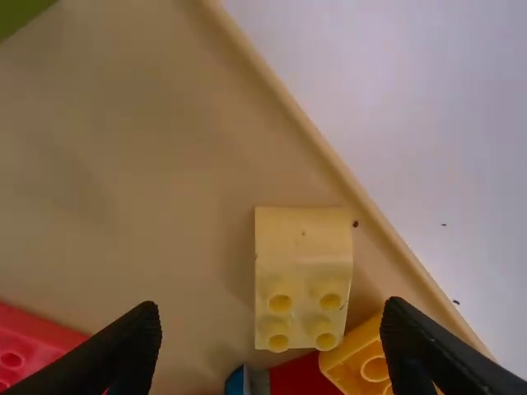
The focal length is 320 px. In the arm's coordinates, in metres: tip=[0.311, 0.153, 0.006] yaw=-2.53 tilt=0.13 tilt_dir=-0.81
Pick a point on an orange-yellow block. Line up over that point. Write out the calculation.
Orange-yellow block: at (362, 362)
Where the gripper would land: (272, 291)
Offset right in the image ≈ 0.033 m
Offset up in the image ≈ -0.033 m
Image right, in the arm's axes = (cos(yaw), sin(yaw)) = (cos(-2.53), sin(-2.53)) = (-0.819, -0.574)
Image up, in the arm's axes = (-sin(yaw), cos(yaw)) = (0.574, -0.819)
Move = offset right × image right + offset up × image up = 0.033 × (-0.819, -0.574) + (-0.033) × (0.574, -0.819) = (-0.046, 0.008) m
Target = tip + move = (0.311, 0.153) + (-0.046, 0.008) = (0.265, 0.161) m
Length of the move = √((-0.046)² + 0.008²) = 0.047 m
Already lined up (within 0.02 m)? 0.047 ≥ 0.02, so no
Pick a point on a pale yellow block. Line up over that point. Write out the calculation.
Pale yellow block: at (304, 281)
Where the gripper would land: (272, 291)
Offset right in the image ≈ 0.010 m
Offset up in the image ≈ 0.004 m
Image right, in the arm's axes = (cos(yaw), sin(yaw)) = (cos(-2.53), sin(-2.53)) = (-0.819, -0.574)
Image up, in the arm's axes = (-sin(yaw), cos(yaw)) = (0.574, -0.819)
Move = offset right × image right + offset up × image up = 0.010 × (-0.819, -0.574) + 0.004 × (0.574, -0.819) = (-0.006, -0.009) m
Target = tip + move = (0.311, 0.153) + (-0.006, -0.009) = (0.305, 0.144) m
Length of the move = √((-0.006)² + (-0.009)²) = 0.011 m
Already lined up (within 0.02 m)? 0.011 < 0.02, so yes
